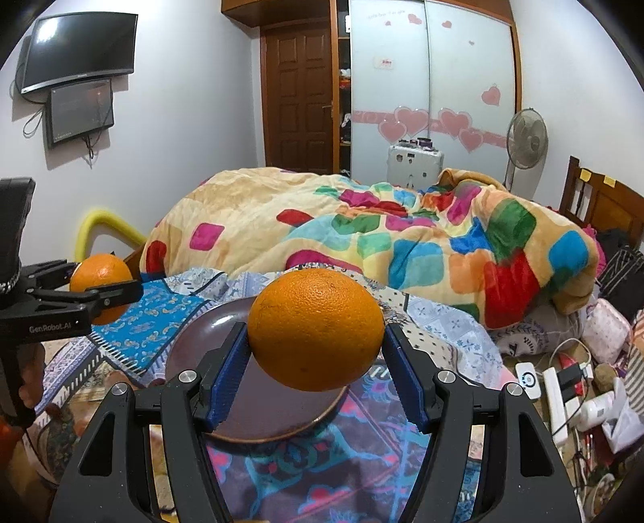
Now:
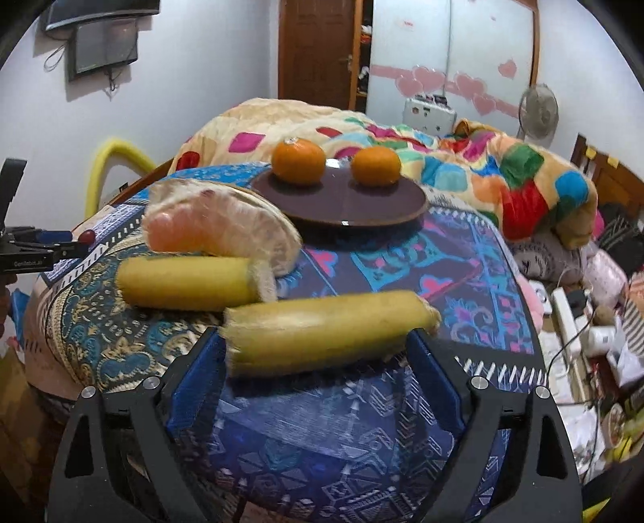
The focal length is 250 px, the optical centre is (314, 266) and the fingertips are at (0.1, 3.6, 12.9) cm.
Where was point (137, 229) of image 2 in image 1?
[89, 381]
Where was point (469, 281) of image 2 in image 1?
[371, 487]
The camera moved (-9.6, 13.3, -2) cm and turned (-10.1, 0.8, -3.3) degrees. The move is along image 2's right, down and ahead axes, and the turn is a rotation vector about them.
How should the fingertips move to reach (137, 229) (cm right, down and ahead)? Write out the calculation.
In image 1: (89, 381)
Lens distortion: too large to triangulate
Depth ≈ 22.5 cm
Right of the camera ≈ -19.8 cm
Down from the camera ≈ -4.1 cm
Offset = (right, down, depth) − fingertips = (-19.8, -4.1, 22.5) − (0.1, 3.6, 12.9) = (-19.9, -7.7, 9.6) cm
Would the fingertips close on that exact spot? no
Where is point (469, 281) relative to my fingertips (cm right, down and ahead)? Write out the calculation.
In image 1: (371, 487)
Lens distortion: too large to triangulate
Depth ≈ 17.8 cm
Right of the camera ≈ 12.9 cm
Down from the camera ≈ 1.2 cm
Offset = (right, down, depth) − fingertips = (12.9, 1.2, 17.8) − (0.1, 3.6, 12.9) = (12.8, -2.4, 4.9) cm
Would the fingertips close on that exact spot? no
